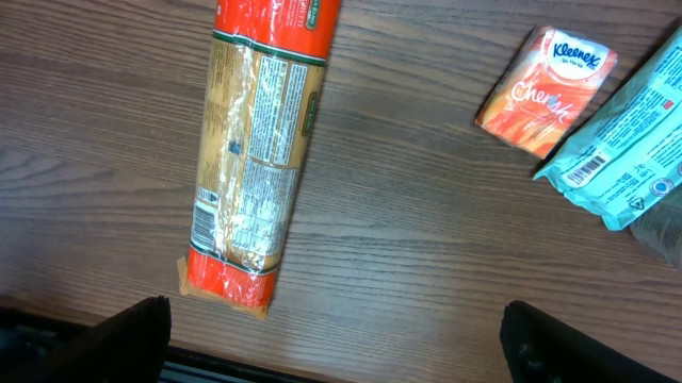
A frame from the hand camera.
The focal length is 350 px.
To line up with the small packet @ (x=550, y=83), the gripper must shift right.
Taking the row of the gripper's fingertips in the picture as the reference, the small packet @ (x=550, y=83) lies above it.
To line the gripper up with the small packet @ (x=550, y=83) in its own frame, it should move 13.5 cm right and 4.2 cm up.
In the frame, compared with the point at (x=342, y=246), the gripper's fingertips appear lower.
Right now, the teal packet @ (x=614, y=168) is 24.5 cm from the gripper tips.
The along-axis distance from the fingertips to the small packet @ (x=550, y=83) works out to 15.8 cm.
